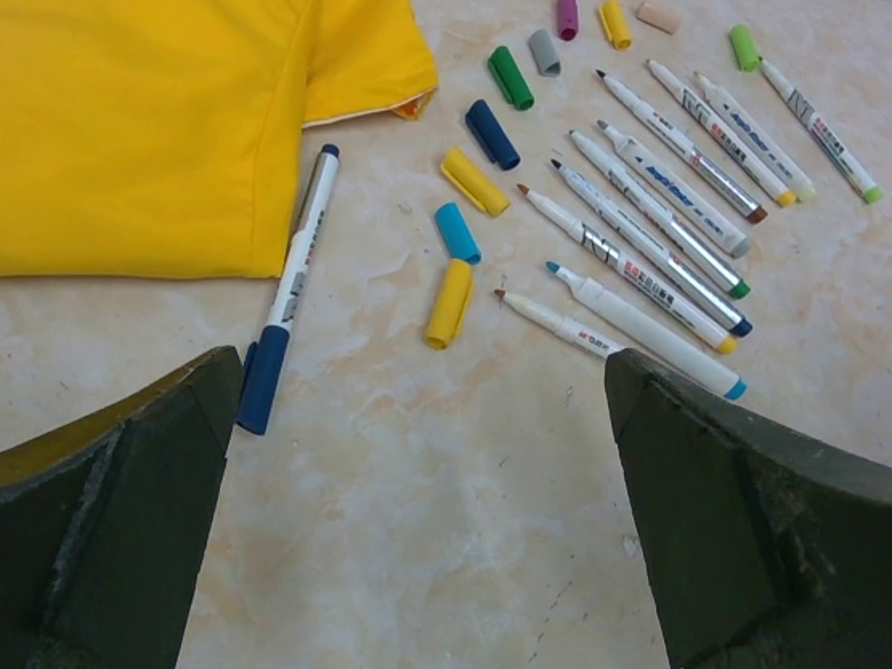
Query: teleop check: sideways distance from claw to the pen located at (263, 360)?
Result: From here, 6.1 cm left.
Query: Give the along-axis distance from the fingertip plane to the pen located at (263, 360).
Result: Roughly 4.9 cm.
